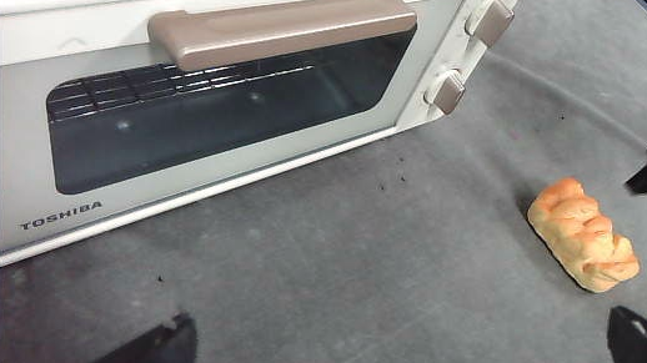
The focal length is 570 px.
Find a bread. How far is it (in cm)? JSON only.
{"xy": [596, 255], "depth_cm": 48.7}
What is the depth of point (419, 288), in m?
0.441
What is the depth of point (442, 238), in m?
0.481
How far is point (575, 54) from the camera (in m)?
0.760
